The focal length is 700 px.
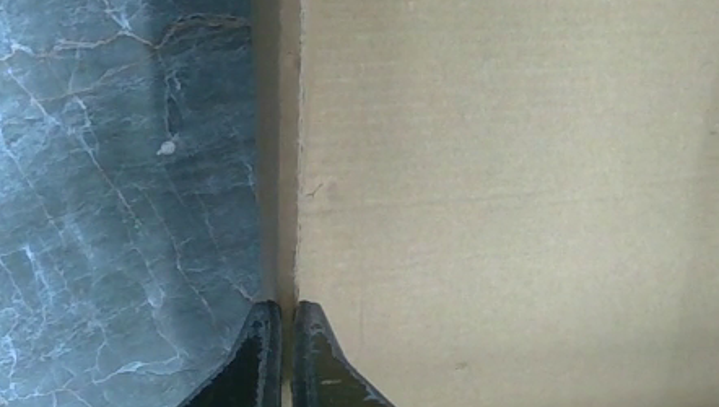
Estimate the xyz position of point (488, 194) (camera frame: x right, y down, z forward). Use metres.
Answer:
(0.037, -0.002, 0.210)

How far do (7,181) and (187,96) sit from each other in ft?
0.16

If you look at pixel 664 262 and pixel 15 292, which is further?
pixel 664 262

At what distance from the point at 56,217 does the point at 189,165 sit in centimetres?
3.7

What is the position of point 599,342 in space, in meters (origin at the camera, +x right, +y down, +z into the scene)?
(0.078, 0.046, 0.236)

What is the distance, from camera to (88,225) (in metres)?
0.18

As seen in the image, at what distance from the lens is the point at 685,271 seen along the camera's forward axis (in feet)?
0.77

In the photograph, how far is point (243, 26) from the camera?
0.581ft

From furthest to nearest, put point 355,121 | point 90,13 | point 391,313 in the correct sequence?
point 391,313, point 355,121, point 90,13

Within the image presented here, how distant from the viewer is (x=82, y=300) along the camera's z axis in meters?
0.18

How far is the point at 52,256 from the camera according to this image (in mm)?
178

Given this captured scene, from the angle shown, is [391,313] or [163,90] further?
[391,313]

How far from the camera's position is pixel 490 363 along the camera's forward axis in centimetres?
22.8

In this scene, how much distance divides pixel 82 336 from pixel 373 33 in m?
0.11

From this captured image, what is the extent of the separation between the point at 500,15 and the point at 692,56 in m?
0.06

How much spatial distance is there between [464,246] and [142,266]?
0.09m

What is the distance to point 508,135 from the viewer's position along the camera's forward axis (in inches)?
8.09

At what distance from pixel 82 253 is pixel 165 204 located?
25 mm

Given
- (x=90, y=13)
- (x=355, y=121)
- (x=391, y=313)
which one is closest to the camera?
(x=90, y=13)

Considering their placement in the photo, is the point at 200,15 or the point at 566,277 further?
the point at 566,277

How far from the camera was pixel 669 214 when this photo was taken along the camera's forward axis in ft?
0.74

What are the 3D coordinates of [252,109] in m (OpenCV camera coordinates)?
(-0.028, -0.025, 0.184)

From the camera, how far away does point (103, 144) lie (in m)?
0.17
